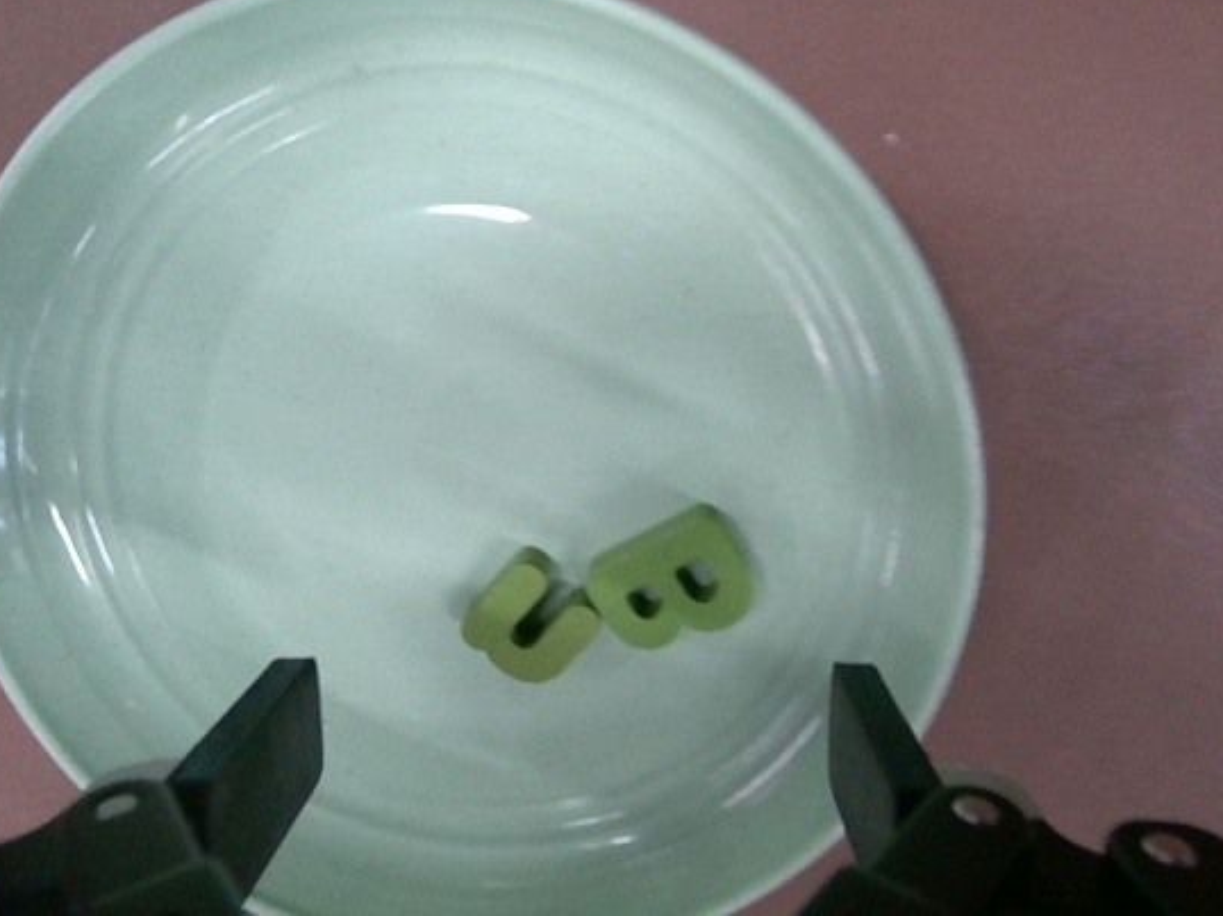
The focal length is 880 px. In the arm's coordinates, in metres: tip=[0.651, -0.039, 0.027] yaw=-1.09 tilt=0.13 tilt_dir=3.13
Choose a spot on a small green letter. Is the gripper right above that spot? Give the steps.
Small green letter: pixel (671, 576)
Where the gripper would land: (588, 648)
Gap right in the picture: about 0.018 m
Gap up in the picture: about 0.018 m
Picture right, in the arm's axes = (cos(yaw), sin(yaw)) = (cos(-1.09), sin(-1.09)) = (0.462, -0.887)
Picture up, in the arm's axes = (-sin(yaw), cos(yaw)) = (0.887, 0.462)
Move = gap right * picture right + gap up * picture up = 0.018 * (0.462, -0.887) + 0.018 * (0.887, 0.462) = (0.024, -0.008) m
New position = tip + move = (0.651, -0.039) + (0.024, -0.008) = (0.675, -0.047) m
Length of the move = sqrt(0.024^2 + (-0.008)^2) = 0.025 m
Lined up (within 0.02 m)? 0.025 >= 0.02, so no
